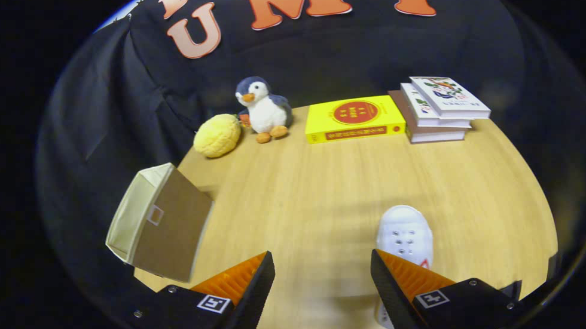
how far away is the table @ (318,191) from the camera in this shot
Give it in inches.
That's 15.9 in.
Give me the range from the camera to the spot at (404,42). Give it in inches.
It's 17.2 in away.
how far away is the spot at (382,147) from the table @ (318,191)
Give it in inches.
Roughly 7.9 in in a straight line.
What's the camera depth reading for the spot at (424,205) (inches)?
11.7 in.
Distance of the spot at (203,70) from the lens (inches)?
Around 29.7 in.
Estimate how far from the lens the spot at (457,236) is. Give it in inches.
Roughly 8.8 in from the viewpoint.
